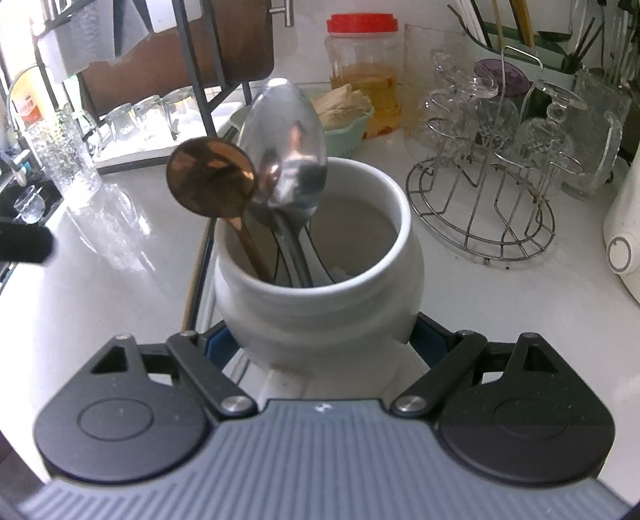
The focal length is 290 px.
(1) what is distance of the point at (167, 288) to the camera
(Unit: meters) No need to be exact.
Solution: From the viewpoint of this photo, the point at (167, 288) is 0.24 meters away.
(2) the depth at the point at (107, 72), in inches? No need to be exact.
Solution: Measured from the camera, the point at (107, 72) is 13 inches away.
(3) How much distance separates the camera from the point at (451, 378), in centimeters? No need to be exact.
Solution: From the lens, the point at (451, 378) is about 6 centimeters away.
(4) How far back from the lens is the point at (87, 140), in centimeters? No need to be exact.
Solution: From the lens, the point at (87, 140) is about 35 centimeters away.
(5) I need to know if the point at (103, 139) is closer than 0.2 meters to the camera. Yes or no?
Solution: No.
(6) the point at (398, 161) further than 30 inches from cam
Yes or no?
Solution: No.
